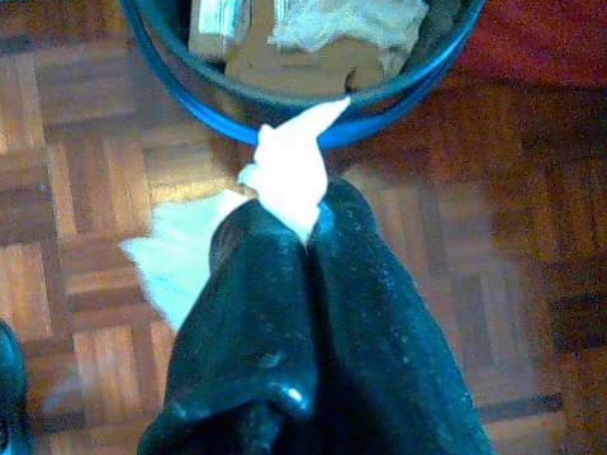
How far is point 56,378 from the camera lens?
64.1cm

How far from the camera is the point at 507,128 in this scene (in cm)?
68.7

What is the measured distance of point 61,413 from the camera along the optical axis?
25.09 inches

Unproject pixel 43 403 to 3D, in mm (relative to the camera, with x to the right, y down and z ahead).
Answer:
(-334, 226, 637)

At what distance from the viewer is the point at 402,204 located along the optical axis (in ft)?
2.21

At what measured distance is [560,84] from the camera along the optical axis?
2.200ft

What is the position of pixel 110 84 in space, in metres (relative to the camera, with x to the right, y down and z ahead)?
(-0.249, -0.184, 0.659)

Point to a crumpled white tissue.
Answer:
(289, 171)

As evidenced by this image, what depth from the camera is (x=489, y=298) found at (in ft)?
2.24

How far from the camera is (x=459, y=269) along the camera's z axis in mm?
681

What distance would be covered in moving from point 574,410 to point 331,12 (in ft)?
1.92

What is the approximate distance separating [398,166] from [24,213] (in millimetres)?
488

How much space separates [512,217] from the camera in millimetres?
687

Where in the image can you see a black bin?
(152,36)

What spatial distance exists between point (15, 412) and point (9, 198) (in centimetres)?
26.9

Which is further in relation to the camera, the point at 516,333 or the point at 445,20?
the point at 516,333

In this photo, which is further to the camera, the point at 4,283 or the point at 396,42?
the point at 4,283

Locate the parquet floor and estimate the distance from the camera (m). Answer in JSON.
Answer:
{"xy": [19, 161], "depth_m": 0.653}

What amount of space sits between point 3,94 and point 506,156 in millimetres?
660

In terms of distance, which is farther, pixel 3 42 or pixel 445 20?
pixel 3 42
